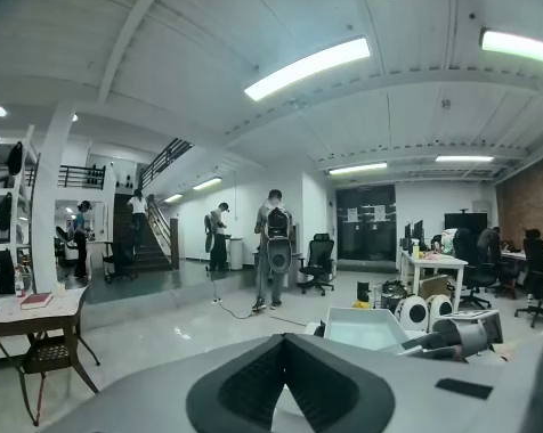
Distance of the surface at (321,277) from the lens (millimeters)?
Somewhere near 3313 mm.

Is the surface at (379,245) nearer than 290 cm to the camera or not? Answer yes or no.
No

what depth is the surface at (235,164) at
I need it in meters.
Close to 4.210 m.

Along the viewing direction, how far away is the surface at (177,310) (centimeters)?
201.6 cm or so.

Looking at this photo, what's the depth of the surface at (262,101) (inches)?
88.4 in from the camera.

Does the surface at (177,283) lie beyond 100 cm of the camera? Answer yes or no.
Yes

